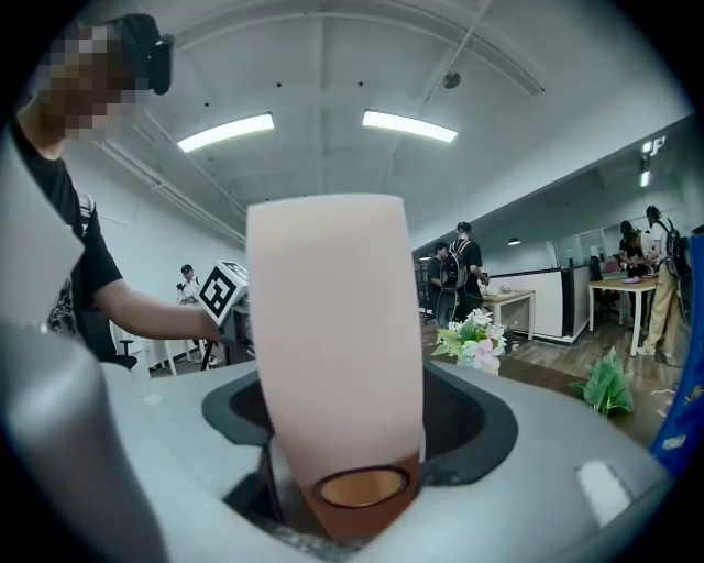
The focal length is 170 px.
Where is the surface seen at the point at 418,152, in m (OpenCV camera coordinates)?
(1.234, -2.501, 2.710)

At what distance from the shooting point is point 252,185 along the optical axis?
10.319 feet

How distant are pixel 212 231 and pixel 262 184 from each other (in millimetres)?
1689

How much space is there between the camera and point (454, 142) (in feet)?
7.547

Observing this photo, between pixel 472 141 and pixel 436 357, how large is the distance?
358.2 cm

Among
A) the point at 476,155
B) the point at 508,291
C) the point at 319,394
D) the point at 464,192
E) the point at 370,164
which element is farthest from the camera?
the point at 370,164

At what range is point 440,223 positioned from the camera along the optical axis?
3.588 metres

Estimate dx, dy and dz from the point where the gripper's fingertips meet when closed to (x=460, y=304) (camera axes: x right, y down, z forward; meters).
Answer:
(1.141, 0.225, 1.522)

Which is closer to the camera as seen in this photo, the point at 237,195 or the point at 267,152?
the point at 267,152

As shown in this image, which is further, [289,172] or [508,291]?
[289,172]

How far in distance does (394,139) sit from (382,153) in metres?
0.416

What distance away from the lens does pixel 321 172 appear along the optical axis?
319.8 centimetres

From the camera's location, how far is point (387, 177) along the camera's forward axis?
11.611 ft

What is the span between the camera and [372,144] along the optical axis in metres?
2.536

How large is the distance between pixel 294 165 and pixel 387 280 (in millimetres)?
3811

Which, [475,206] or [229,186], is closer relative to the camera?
[475,206]

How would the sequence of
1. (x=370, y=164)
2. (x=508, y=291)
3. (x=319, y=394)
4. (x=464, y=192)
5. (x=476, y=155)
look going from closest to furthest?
1. (x=319, y=394)
2. (x=508, y=291)
3. (x=476, y=155)
4. (x=464, y=192)
5. (x=370, y=164)

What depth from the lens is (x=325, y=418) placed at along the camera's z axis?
0.058 metres

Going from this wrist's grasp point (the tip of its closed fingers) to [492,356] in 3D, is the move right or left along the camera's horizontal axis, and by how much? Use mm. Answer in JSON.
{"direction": "right", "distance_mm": 316}

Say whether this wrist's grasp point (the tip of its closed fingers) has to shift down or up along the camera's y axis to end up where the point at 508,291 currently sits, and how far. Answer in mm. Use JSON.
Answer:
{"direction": "down", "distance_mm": 111}

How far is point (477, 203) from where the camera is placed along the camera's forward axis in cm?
242.4

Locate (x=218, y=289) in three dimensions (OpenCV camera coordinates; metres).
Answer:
(-0.179, 0.015, 0.180)

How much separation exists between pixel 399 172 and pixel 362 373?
4227 mm

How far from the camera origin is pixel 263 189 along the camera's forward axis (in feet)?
11.142

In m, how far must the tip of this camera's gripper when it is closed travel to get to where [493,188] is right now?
3.302

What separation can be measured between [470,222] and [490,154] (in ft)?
4.175

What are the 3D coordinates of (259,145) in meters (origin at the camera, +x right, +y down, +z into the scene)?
(-1.650, -2.262, 2.136)
